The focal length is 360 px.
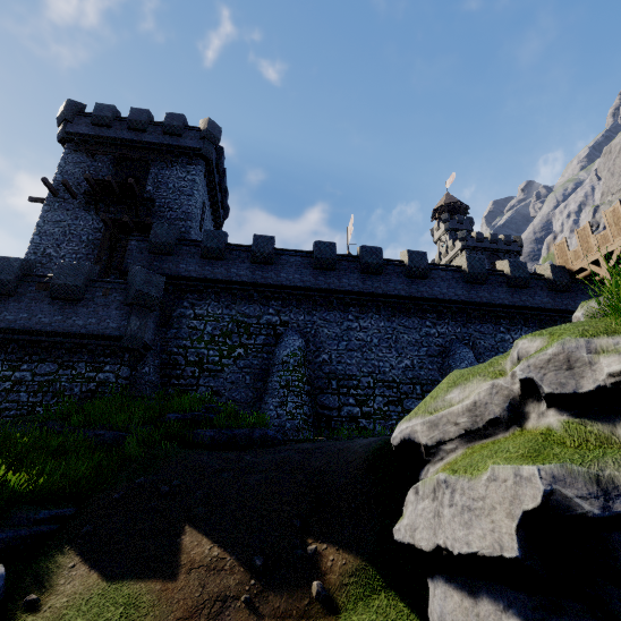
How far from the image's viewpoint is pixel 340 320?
22.2 m

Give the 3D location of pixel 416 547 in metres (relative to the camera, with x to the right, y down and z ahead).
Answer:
(1.44, 3.25, 5.06)

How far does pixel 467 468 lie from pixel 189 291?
64.0 feet

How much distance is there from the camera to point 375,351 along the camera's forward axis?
2183 centimetres

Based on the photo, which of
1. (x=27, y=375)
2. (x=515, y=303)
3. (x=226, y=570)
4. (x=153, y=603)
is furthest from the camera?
(x=515, y=303)

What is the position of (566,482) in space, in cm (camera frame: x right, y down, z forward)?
(238, 160, 346)

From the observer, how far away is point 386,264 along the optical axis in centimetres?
2340

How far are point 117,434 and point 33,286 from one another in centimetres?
942

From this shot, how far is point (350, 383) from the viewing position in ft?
68.7

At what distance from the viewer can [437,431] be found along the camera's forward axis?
5718 millimetres

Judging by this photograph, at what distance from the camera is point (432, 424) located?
582 cm

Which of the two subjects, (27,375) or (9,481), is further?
(27,375)

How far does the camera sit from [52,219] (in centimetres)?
2363

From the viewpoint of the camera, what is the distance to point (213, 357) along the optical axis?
66.6 feet

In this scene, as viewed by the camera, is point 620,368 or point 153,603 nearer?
point 620,368

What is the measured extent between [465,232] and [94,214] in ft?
182

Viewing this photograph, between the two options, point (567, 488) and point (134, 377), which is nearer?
point (567, 488)

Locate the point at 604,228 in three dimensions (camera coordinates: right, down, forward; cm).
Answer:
(6214, -1741, 7744)

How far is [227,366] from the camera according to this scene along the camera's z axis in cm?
2025

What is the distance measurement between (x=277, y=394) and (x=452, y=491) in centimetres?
1508

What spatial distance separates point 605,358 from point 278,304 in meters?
18.6

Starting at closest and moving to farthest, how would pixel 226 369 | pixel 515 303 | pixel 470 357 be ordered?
pixel 226 369 → pixel 470 357 → pixel 515 303

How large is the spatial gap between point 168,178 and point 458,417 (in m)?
26.5
